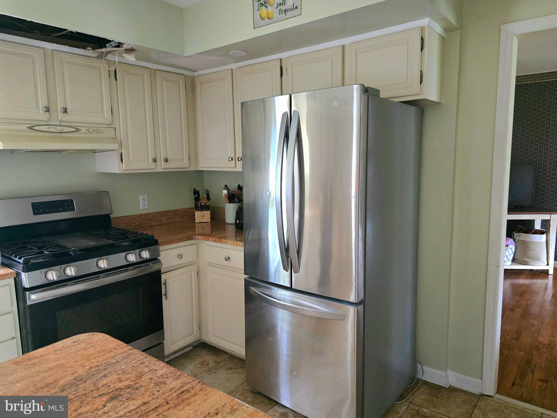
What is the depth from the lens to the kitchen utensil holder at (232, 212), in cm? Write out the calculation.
Edge pixels: (232, 203), (232, 223)
Actual size across the line of sight ≈ 17.9 cm
Size in the image = 223 - 203 = 20 px
Focal length ≈ 370 px
Depth = focal length * actual size / size in the image = 370 * 17.9 / 20 = 331.1 cm
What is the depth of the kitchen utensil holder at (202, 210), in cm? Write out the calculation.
Edge pixels: (202, 198), (202, 222)
Actual size across the line of sight ≈ 22.1 cm
Size in the image = 222 - 198 = 24 px
Depth = focal length * actual size / size in the image = 370 * 22.1 / 24 = 340.7 cm
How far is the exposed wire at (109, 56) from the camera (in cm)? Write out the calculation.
Edge pixels: (111, 52), (111, 70)
Actual size across the line of sight ≈ 11.3 cm
Size in the image = 70 - 52 = 18 px
Depth = focal length * actual size / size in the image = 370 * 11.3 / 18 = 232.3 cm
